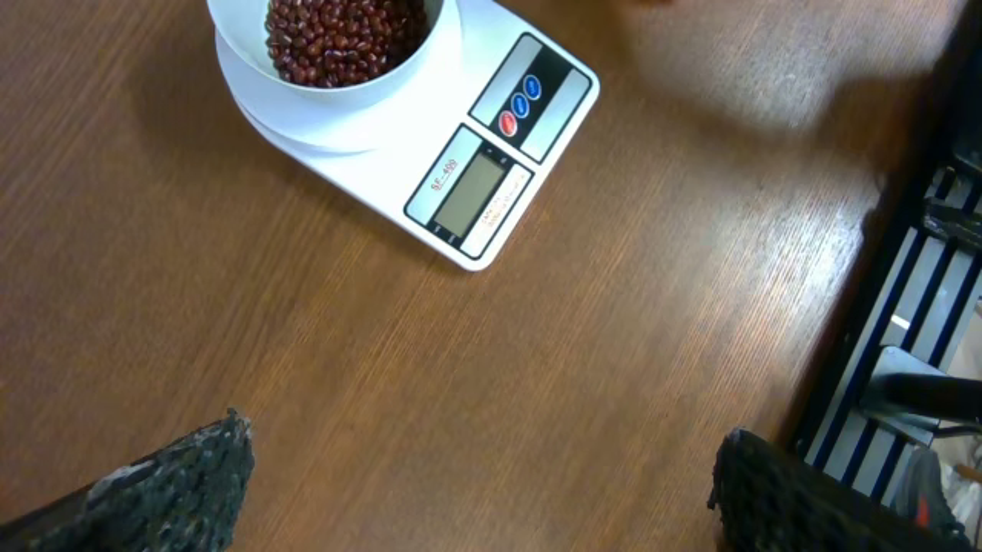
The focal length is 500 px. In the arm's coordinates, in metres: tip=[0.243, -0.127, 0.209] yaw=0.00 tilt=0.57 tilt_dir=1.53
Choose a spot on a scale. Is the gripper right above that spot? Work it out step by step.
Scale: pixel (445, 154)
Spot straight below the gripper: (480, 371)
Error right in the image ~ -0.024 m
Error up in the image ~ 0.133 m
Image right, in the arm's axes = (cos(yaw), sin(yaw)) = (cos(0.00), sin(0.00)) = (1.000, 0.000)
Image up, in the arm's axes = (-sin(yaw), cos(yaw)) = (0.000, 1.000)
Move = error right * image right + error up * image up = -0.024 * (1.000, 0.000) + 0.133 * (0.000, 1.000) = (-0.024, 0.133) m
Goal = tip + move = (0.243, -0.127) + (-0.024, 0.133) = (0.219, 0.006) m
Length of the move = sqrt((-0.024)**2 + 0.133**2) = 0.135 m
Lined up (within 0.02 m)? 0.135 >= 0.02, so no
